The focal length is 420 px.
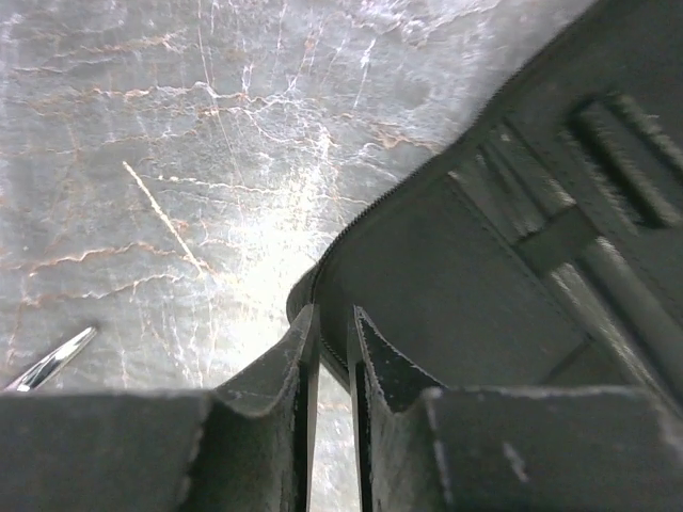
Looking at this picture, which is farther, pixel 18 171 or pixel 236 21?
pixel 18 171

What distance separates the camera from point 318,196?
0.194 m

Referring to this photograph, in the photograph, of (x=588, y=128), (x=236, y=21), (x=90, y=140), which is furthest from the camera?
(x=90, y=140)

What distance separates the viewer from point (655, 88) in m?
0.152

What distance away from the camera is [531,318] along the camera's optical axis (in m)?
0.179

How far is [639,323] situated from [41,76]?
0.300 m

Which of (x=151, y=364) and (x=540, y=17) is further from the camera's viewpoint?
(x=151, y=364)

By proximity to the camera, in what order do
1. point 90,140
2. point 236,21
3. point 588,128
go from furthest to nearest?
1. point 90,140
2. point 236,21
3. point 588,128

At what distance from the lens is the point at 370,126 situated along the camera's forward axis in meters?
0.184

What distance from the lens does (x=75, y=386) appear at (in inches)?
9.37

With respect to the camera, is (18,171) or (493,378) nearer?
(493,378)

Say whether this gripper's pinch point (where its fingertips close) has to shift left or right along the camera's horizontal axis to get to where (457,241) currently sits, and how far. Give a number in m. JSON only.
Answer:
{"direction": "right", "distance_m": 0.053}

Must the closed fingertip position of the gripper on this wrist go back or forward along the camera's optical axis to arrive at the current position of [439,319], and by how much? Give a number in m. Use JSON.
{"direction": "forward", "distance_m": 0.039}

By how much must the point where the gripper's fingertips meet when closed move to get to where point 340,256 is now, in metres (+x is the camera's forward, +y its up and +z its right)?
(0.045, 0.021, 0.003)

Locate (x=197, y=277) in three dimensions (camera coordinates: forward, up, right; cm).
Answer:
(21.2, -1.1, -7.2)

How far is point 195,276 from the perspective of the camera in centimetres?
21.2

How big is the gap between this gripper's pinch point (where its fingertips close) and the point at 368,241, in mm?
52

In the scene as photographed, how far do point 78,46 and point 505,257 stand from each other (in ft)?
0.730

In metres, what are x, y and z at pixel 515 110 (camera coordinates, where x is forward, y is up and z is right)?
(0.168, 0.060, 0.072)

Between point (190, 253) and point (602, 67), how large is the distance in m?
0.195

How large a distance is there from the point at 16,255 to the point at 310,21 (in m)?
0.200

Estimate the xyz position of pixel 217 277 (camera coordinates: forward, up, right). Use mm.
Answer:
(210, -10, -62)

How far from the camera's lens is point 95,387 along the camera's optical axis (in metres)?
0.236

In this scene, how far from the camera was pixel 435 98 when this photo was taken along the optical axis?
177mm

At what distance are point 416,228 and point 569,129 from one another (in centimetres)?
7.1

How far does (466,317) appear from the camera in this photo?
18.5 centimetres

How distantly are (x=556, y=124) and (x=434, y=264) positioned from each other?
74 millimetres
